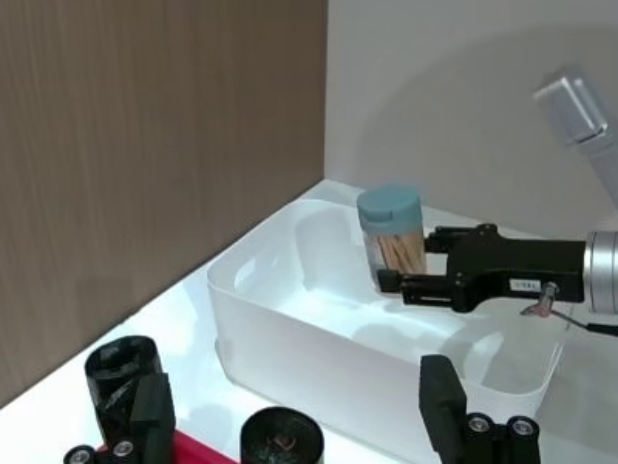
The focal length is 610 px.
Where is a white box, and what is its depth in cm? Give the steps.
Position in the image: (311, 339)
Opposite edges: (219, 257), (532, 414)
Apparent span = sqrt((532 - 219)^2 + (414 - 257)^2) = 350 px
Real span ≈ 29.4 cm
Distance from the camera = focal length * real span / apparent span = 610 * 29.4 / 350 = 51.2 cm
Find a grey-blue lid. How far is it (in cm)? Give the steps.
Position in the image: (390, 209)
Opposite edges: (359, 211), (420, 206)
Apparent span = sqrt((420 - 359)^2 + (211 - 206)^2) = 61 px
Real span ≈ 4.8 cm
Distance from the camera = focal length * real span / apparent span = 610 * 4.8 / 61 = 48.0 cm
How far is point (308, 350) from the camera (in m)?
0.497
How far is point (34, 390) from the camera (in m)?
0.586
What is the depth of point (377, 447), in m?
0.506
